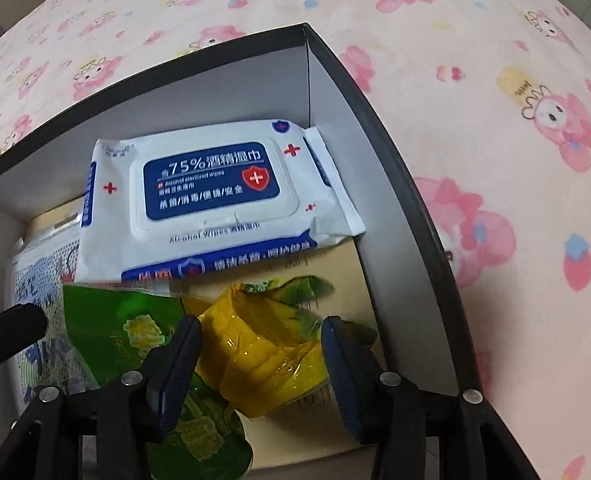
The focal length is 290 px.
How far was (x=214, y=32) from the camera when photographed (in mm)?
270

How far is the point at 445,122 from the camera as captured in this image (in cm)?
18.1

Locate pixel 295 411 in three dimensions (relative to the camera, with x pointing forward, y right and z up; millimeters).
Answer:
(144, 2, -96)

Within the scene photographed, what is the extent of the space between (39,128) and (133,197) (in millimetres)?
89

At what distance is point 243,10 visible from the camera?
0.279 meters

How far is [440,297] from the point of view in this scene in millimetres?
91

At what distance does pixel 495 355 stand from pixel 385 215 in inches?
4.18

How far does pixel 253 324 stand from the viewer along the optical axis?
11.5 centimetres

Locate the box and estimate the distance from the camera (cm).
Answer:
(411,246), 10.6 cm

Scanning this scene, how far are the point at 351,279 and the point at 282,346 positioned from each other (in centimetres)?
7.1

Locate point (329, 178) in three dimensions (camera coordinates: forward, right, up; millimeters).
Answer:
(177, 22, 38)

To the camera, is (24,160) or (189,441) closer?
(189,441)

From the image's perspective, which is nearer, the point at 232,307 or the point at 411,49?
the point at 232,307

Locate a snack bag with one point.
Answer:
(265, 349)

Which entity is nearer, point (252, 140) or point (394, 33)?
point (252, 140)

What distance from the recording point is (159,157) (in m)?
0.159

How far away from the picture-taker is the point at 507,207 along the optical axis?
0.146 metres

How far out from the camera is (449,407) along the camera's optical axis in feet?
0.220

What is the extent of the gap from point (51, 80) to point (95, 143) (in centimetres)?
32.5
